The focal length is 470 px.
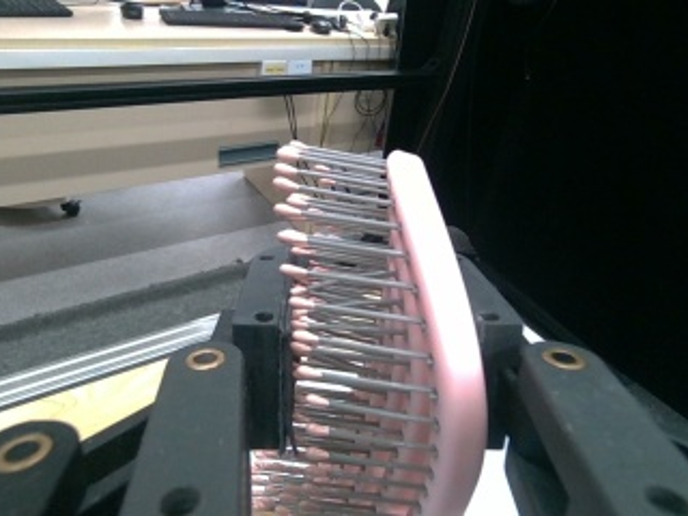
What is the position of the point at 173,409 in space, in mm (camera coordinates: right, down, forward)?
(-23, 20, 60)

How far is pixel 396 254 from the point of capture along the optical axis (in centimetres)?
9.0

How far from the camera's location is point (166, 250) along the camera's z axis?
5.452 ft

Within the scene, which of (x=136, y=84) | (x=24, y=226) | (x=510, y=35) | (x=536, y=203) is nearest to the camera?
(x=136, y=84)

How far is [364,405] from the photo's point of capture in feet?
0.281

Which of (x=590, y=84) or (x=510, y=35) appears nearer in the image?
(x=590, y=84)

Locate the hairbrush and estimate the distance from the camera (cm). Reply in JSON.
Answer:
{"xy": [424, 323], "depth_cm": 8.2}

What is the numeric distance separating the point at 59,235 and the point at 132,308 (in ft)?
1.658

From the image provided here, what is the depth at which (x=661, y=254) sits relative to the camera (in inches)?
45.21

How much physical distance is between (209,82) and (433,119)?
0.683 metres

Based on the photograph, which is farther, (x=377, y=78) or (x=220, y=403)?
(x=377, y=78)

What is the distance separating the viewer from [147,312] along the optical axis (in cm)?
140.7

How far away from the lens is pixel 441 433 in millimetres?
77

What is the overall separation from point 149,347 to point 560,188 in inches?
49.14

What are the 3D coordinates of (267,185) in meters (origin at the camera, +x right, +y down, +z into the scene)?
(-0.337, -0.315, 2.026)

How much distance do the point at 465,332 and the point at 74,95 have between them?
982mm

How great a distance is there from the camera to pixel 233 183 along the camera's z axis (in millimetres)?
2162

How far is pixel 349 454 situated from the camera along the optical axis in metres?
0.091
